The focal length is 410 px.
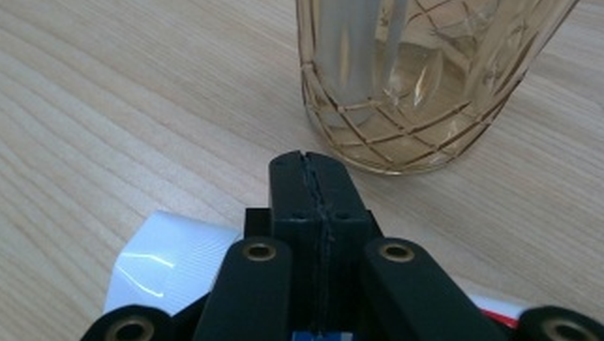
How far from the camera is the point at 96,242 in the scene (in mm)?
140

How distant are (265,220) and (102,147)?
10.4 cm

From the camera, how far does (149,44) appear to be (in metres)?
0.190

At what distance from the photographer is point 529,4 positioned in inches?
3.71

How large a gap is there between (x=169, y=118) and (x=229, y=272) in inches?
4.60

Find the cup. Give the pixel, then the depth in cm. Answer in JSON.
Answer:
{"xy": [424, 57], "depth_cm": 10.6}

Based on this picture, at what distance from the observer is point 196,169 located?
0.154 m

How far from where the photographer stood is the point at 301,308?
8.0 cm

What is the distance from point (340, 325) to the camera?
0.081 metres

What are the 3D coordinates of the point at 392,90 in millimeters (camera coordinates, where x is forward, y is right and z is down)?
(117, 25, -23)

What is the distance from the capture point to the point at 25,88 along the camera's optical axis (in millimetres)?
178

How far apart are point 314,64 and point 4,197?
0.129 metres

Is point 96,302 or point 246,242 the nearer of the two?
point 246,242

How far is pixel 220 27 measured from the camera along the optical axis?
0.194m

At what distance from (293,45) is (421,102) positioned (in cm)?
8.5

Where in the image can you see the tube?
(173, 265)

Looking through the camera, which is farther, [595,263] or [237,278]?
[595,263]

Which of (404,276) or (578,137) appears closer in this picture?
(404,276)

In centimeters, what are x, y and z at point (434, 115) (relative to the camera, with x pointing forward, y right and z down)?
(12.5, 3.9, -1.7)
